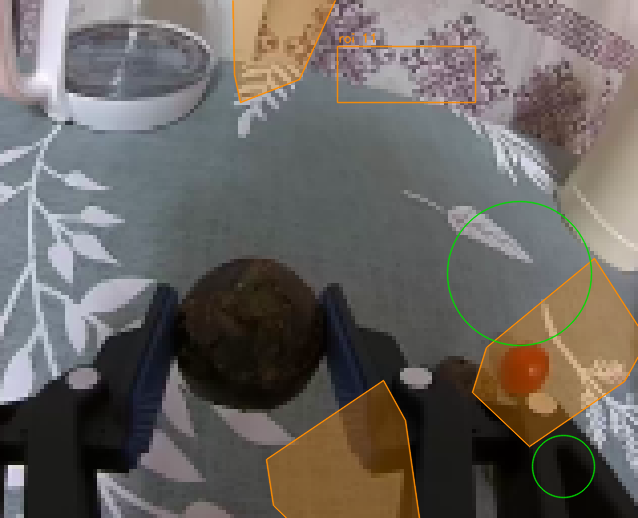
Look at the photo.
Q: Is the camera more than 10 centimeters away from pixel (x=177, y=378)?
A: Yes.
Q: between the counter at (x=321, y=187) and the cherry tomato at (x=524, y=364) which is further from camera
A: Farther: the counter
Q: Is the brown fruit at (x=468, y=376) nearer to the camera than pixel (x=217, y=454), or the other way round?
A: That would be pixel (x=217, y=454).
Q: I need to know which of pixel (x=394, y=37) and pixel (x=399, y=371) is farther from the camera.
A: That would be pixel (x=394, y=37).
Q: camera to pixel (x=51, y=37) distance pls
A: Its depth is about 21.5 centimeters.
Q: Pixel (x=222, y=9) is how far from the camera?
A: It's about 43.3 centimeters away.
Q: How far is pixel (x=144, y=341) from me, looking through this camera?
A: Close to 9.0 centimeters.
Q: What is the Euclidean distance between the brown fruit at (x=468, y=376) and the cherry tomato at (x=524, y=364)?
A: It's about 4.1 centimeters.
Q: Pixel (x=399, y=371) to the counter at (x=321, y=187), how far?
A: 21.9 centimeters
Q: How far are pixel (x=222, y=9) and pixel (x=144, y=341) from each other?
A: 46.9 centimeters
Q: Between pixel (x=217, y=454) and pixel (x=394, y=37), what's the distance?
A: The distance is about 46.8 centimeters.
